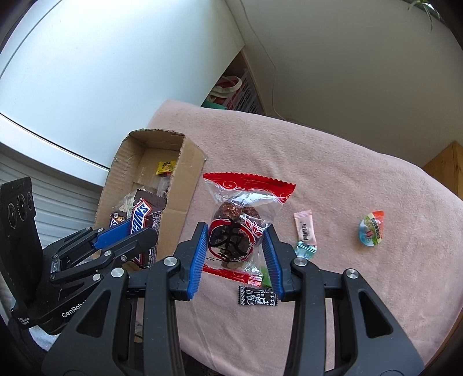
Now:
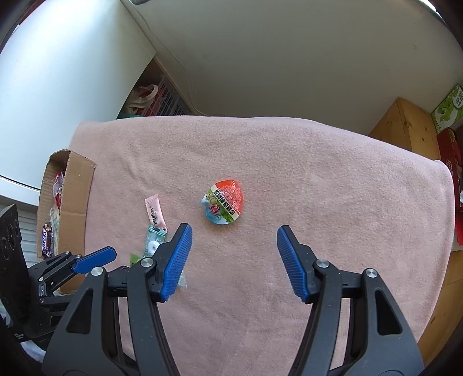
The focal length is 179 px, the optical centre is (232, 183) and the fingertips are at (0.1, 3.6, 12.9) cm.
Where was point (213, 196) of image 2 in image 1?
[370, 223]
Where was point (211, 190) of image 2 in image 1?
[368, 217]
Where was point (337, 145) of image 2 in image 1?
[435, 194]
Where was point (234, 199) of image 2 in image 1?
[382, 227]
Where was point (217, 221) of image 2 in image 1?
[367, 243]
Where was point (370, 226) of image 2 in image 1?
[440, 256]
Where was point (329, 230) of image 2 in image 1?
[422, 256]
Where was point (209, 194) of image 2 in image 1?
[366, 220]
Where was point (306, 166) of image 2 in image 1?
[419, 207]
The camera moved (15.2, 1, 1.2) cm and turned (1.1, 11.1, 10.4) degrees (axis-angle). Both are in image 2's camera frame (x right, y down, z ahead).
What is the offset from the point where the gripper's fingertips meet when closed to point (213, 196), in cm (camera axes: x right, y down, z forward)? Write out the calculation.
Same point in image 1: (370, 223)
Lens distortion: too large to triangulate
Estimated depth ≈ 17.1 cm
Right of the camera = (x − centre x) × depth ÷ focal length = (213 − 232) × 17.1 ÷ 179 = -1.8 cm
Down from the camera = (y − centre y) × depth ÷ focal length = (196 − 183) × 17.1 ÷ 179 = 1.2 cm
From the fingertips = (right, down, depth) − fingertips = (-1.8, 1.2, 17.1) − (0.1, 3.6, 12.9) = (-1.9, -2.4, 4.2) cm
Between the fingers? no
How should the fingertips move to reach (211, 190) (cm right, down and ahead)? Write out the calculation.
Same point in image 1: (368, 217)
Lens distortion: too large to triangulate
Estimated depth ≈ 17.6 cm
Right of the camera = (x − centre x) × depth ÷ focal length = (211 − 232) × 17.6 ÷ 179 = -2.1 cm
Down from the camera = (y − centre y) × depth ÷ focal length = (190 − 183) × 17.6 ÷ 179 = 0.7 cm
From the fingertips = (right, down, depth) − fingertips = (-2.1, 0.7, 17.6) − (0.1, 3.6, 12.9) = (-2.2, -2.9, 4.7) cm
Between the fingers? no
